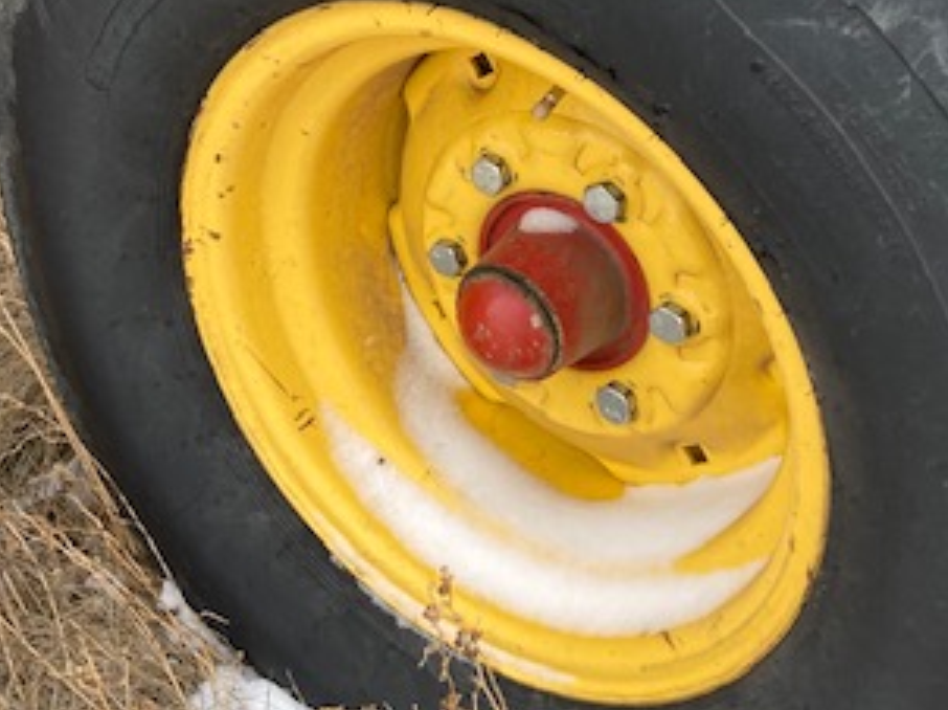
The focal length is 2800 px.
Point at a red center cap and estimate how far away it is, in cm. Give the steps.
Pixel: (550, 293)
Edge pixels: (469, 271), (645, 322)
Size in pixels = √((645 − 469)² + (322 − 271)²) = 183 px
Real size ≈ 10.3 cm
Depth = focal length × real size / size in pixels = 2800 × 10.3 / 183 = 157.6 cm
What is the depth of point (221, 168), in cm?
166.0
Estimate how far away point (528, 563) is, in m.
1.681
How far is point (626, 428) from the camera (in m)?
1.634
